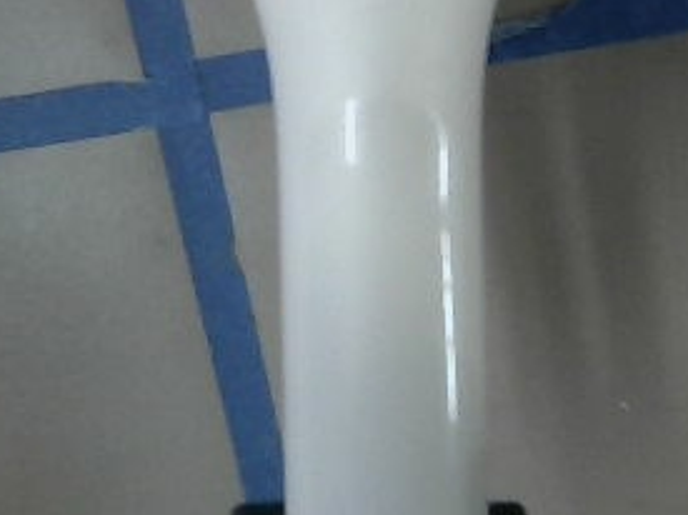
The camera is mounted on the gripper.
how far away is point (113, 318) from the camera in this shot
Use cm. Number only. 22.2
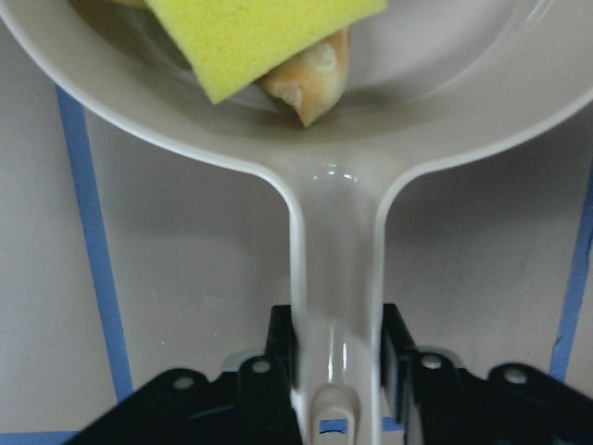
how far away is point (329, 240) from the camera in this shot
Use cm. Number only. 14.8
